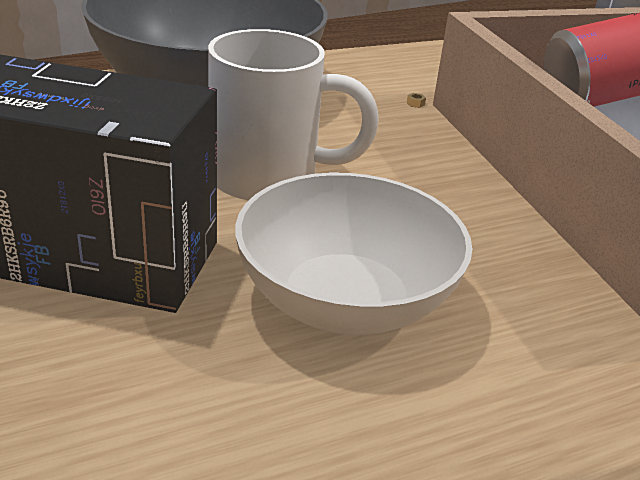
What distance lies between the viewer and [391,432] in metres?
0.326

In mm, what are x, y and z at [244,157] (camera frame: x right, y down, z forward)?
(-45, -49, 456)

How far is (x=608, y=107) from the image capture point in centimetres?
54.9

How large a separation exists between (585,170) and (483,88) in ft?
0.409

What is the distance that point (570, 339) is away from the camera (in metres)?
0.385

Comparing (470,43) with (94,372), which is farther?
(470,43)

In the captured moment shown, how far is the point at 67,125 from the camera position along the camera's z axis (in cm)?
33.3

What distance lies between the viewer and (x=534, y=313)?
400 millimetres

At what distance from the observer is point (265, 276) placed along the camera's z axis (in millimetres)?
342

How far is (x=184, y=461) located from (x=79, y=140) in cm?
14.4

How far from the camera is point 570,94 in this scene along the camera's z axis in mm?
456

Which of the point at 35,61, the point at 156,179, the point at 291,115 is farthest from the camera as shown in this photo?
the point at 291,115

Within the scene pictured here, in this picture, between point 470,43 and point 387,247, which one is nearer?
point 387,247

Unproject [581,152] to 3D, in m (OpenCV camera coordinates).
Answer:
(0.150, -0.050, 0.437)

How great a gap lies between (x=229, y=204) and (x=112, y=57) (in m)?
0.147

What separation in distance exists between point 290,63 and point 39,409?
0.266 meters

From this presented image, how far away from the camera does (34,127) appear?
1.098 ft
